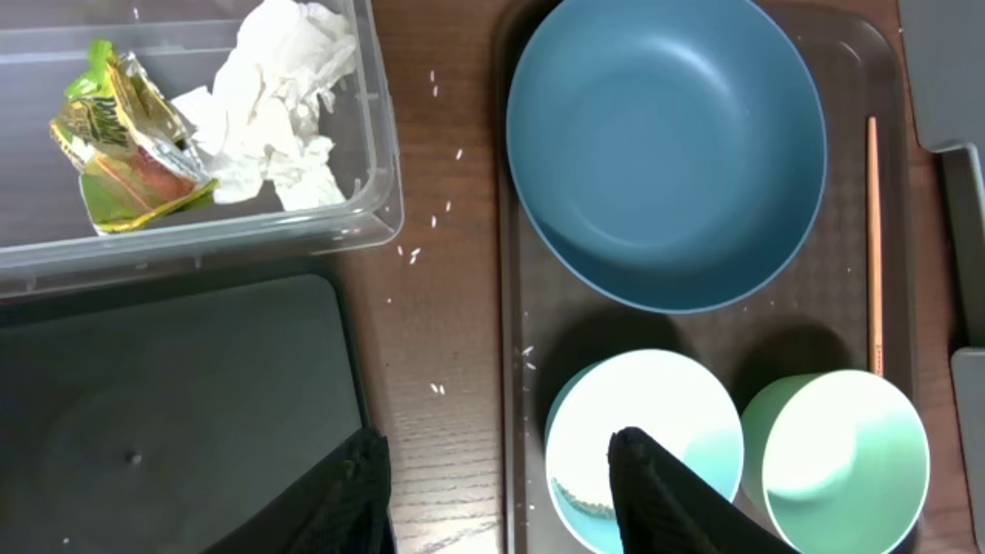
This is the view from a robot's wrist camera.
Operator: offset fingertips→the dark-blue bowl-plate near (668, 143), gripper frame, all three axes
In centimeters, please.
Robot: right by 11.6 centimeters, then up by 0.6 centimeters, then forward by 27.0 centimeters
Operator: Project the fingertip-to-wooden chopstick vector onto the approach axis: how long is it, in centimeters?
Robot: about 23.3 centimeters
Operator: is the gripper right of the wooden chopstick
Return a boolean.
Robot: false
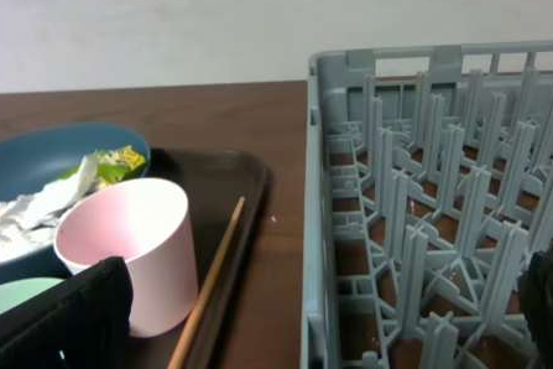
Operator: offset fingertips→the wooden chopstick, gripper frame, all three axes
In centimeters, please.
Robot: left by 8.5 centimeters, then down by 14.8 centimeters, then forward by 12.0 centimeters
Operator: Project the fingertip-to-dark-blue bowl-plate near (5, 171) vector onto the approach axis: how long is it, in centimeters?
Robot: about 27.2 centimeters
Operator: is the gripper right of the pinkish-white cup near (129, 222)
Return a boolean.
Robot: true
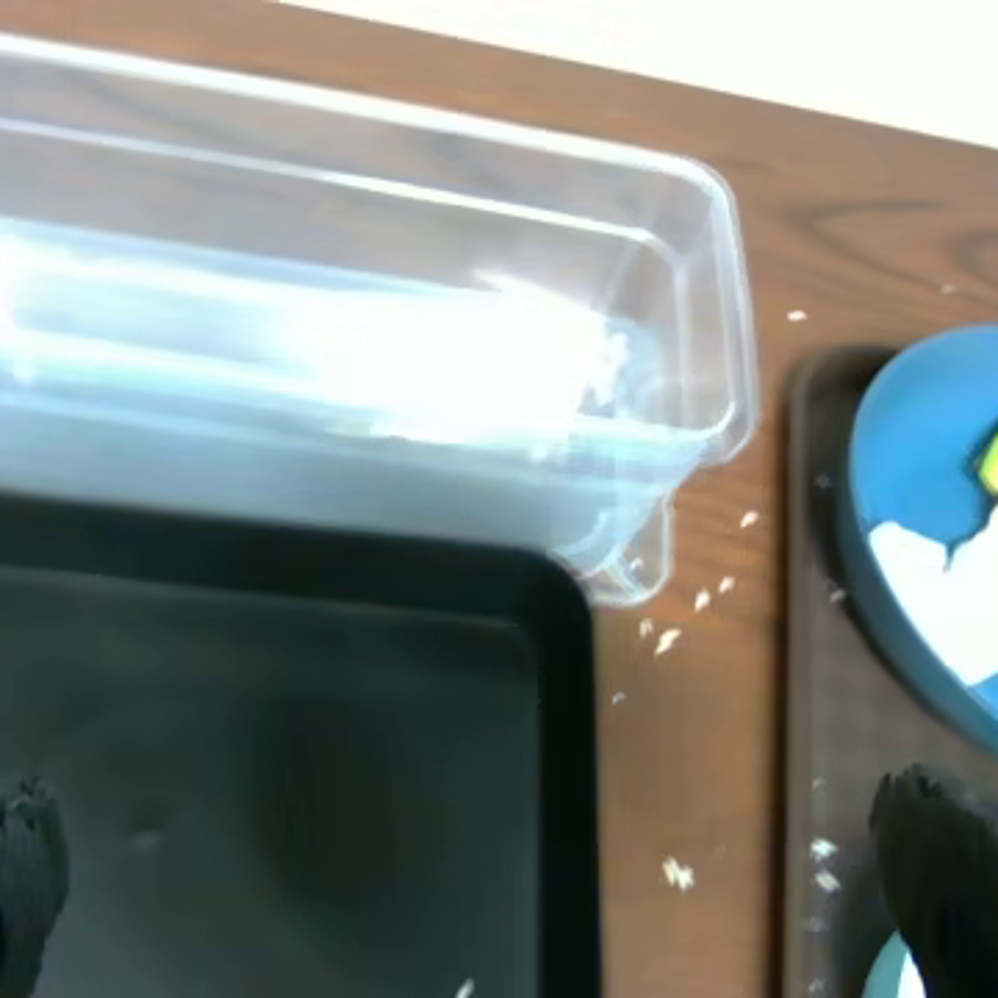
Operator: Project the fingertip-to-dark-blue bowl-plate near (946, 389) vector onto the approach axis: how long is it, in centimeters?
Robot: about 29.8 centimeters
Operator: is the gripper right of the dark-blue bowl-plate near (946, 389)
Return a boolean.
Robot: false
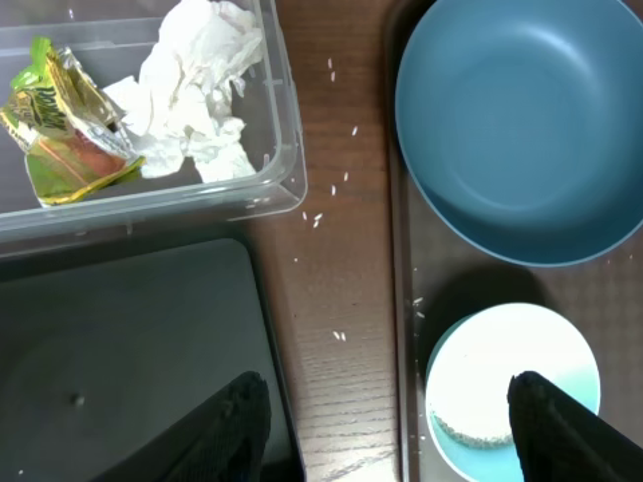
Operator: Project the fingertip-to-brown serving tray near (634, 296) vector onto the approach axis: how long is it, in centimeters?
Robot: about 22.2 centimeters
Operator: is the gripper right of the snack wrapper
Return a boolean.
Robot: true
